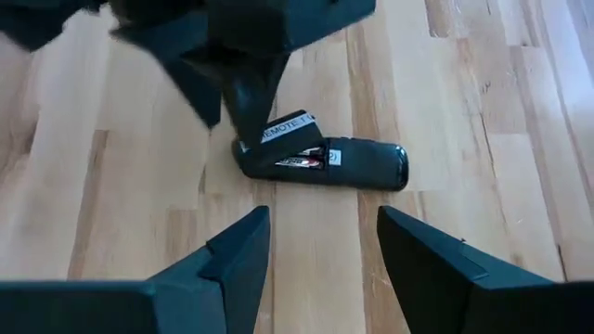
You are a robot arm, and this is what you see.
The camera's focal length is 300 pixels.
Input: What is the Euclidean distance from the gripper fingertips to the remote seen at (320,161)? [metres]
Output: approx. 0.134 metres
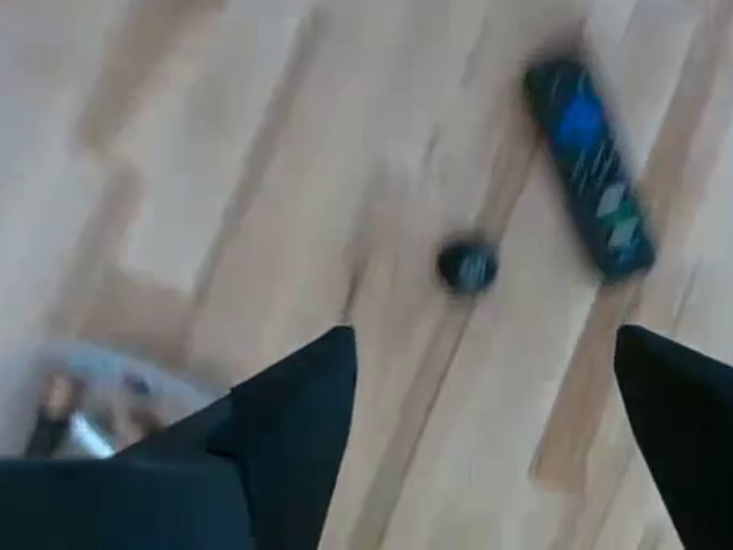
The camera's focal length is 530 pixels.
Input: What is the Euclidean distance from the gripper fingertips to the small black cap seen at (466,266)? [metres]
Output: approx. 0.184 metres
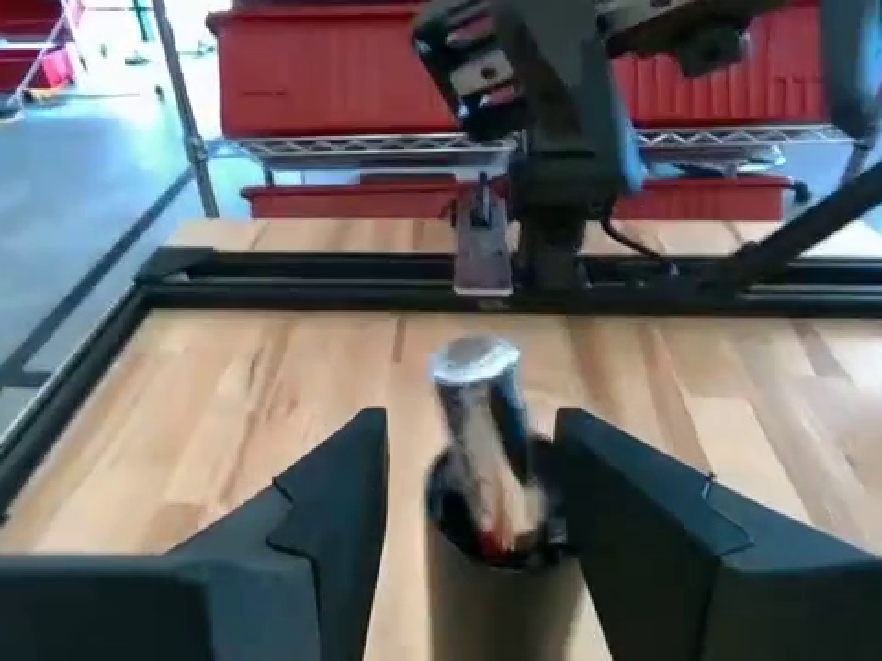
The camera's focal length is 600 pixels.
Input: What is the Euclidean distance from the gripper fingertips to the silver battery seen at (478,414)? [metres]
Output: approx. 0.010 metres
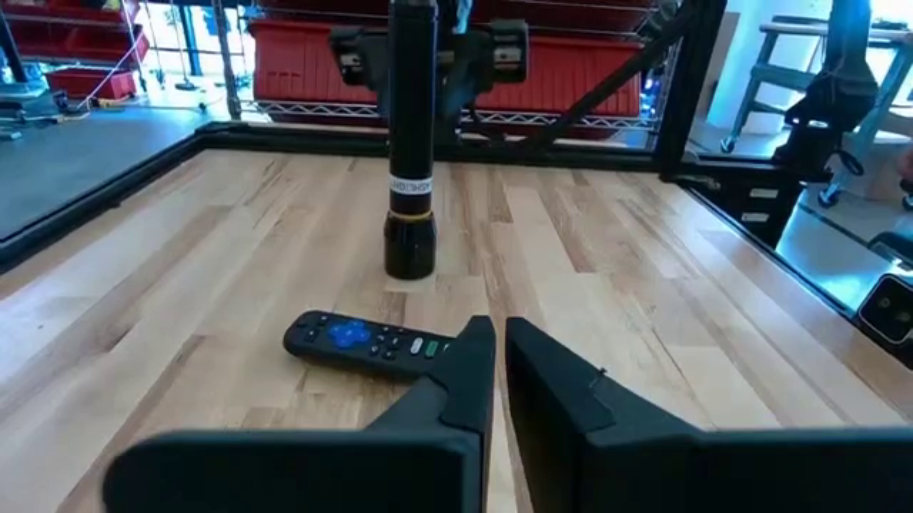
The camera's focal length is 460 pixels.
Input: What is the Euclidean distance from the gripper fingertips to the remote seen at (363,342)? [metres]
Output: approx. 0.235 metres
